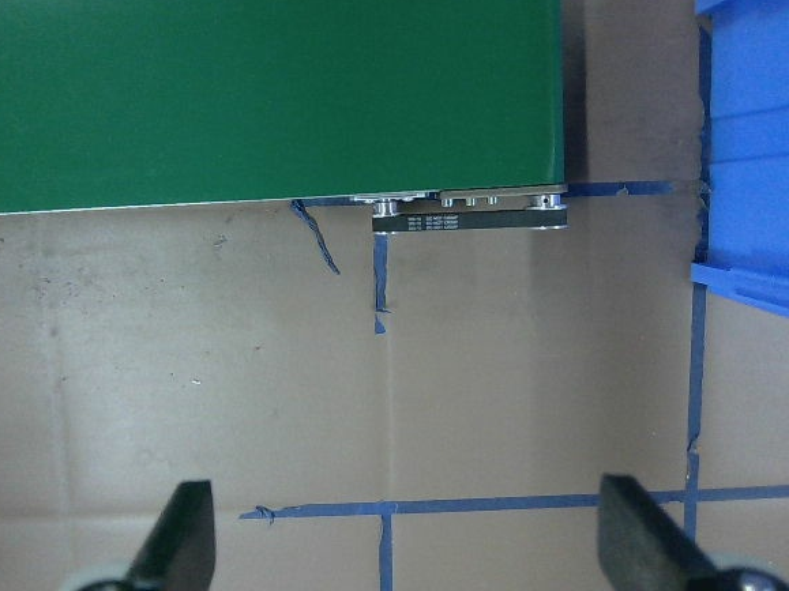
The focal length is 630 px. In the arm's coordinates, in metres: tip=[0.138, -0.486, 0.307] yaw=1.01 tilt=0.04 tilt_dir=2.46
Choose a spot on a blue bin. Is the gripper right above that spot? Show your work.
Blue bin: at (744, 270)
Going straight down, the gripper lands at: (372, 320)
Error right in the image: about 0.238 m
Error up in the image: about 0.037 m
Image right, in the arm's axes = (cos(yaw), sin(yaw)) = (cos(1.01), sin(1.01)) = (0.532, 0.847)
Image up, in the arm's axes = (-sin(yaw), cos(yaw)) = (-0.847, 0.532)
Move = error right * image right + error up * image up = 0.238 * (0.532, 0.847) + 0.037 * (-0.847, 0.532) = (0.095, 0.221) m
Target = tip + move = (0.138, -0.486) + (0.095, 0.221) = (0.233, -0.265) m
Distance to move = sqrt(0.095^2 + 0.221^2) = 0.241 m
Lined up (within 0.02 m)? 0.241 >= 0.02, so no
